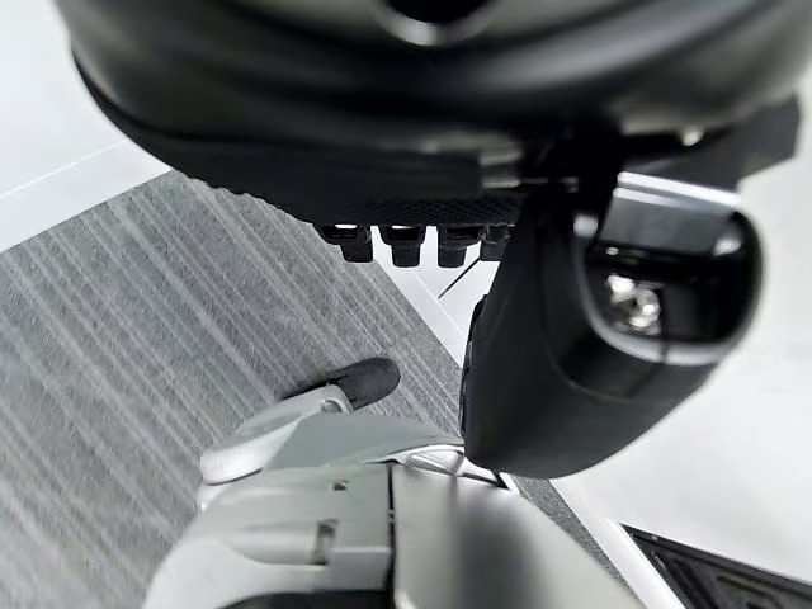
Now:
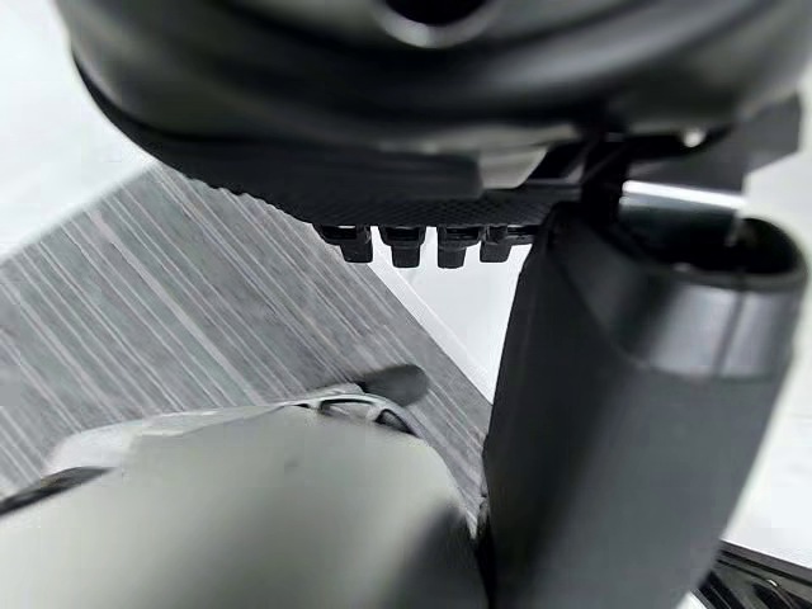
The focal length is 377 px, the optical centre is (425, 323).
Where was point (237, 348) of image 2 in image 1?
[258, 353]
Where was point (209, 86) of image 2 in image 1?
on the gripper
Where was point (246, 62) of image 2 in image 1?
on the gripper
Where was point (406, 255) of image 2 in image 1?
on the gripper
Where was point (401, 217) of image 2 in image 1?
on the gripper
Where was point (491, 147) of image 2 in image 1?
on the gripper
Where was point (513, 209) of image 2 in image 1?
on the gripper
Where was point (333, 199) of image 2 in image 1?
on the gripper
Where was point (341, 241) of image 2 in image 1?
on the gripper
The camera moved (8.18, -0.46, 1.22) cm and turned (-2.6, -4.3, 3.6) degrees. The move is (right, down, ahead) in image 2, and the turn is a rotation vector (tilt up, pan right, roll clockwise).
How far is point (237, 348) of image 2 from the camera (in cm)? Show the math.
In image 1: (258, 353)
Lens distortion: small
With the camera's turn undone = (258, 353) rotated by (2.6, 4.3, -3.6) degrees = (293, 344)
Parallax in x = 293 - 237 = 56 px
Pixels from centre = 293 - 425 = -132 px
Depth = (focal length * move right - pixels from centre * move ahead) / parallax = (377 * 8.18 - (-132) * 1.22) / 56 = (3083.86 - (-161.04)) / 56 = 3244.9 / 56 = 57.9 cm
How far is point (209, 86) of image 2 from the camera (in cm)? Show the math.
In image 1: it moves with the camera, so can't triangulate
Depth by eye: about 5.0 cm
